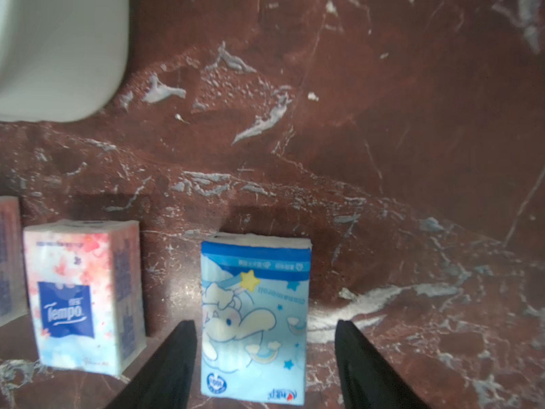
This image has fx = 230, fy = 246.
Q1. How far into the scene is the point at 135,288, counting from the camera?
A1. 13.4 centimeters

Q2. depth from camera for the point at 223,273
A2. 10.8 centimeters

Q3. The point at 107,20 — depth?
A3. 10.3 centimeters

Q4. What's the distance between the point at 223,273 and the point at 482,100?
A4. 14.4 centimeters

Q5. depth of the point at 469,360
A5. 12.7 centimeters

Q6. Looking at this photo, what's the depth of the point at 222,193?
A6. 13.1 centimeters

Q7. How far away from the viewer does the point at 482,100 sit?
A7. 11.2 centimeters

